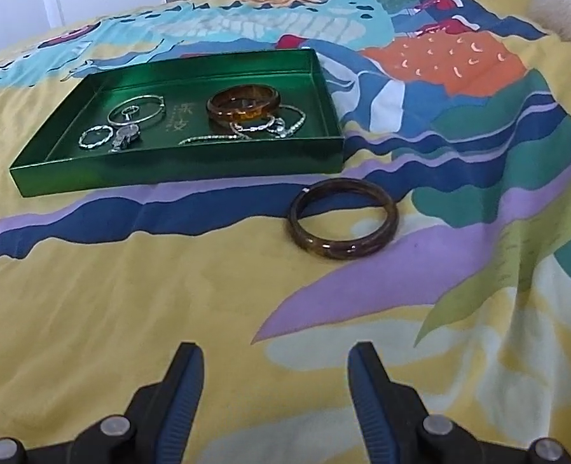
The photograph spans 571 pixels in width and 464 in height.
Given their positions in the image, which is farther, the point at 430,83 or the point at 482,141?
the point at 430,83

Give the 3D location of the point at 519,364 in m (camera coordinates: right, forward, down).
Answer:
(0.120, 0.164, 0.066)

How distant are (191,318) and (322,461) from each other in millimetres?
108

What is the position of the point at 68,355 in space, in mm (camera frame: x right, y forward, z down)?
(-129, 198, 73)

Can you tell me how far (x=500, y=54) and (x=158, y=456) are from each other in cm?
47.3

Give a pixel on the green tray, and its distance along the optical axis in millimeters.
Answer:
(180,176), 309 millimeters

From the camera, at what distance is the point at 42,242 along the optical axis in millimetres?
266

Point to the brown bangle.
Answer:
(341, 218)

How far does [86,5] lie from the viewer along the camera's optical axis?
1960 mm

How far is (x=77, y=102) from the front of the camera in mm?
416

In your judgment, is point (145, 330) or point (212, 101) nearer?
point (145, 330)

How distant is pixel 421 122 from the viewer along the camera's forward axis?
33.3 cm

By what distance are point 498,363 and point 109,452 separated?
0.181m

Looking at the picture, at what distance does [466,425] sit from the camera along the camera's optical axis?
0.151 m

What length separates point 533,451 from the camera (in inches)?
2.42

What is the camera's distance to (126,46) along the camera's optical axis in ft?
2.062

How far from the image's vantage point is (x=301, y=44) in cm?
48.8

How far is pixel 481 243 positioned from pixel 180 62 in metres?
0.401

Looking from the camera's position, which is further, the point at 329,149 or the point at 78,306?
the point at 329,149
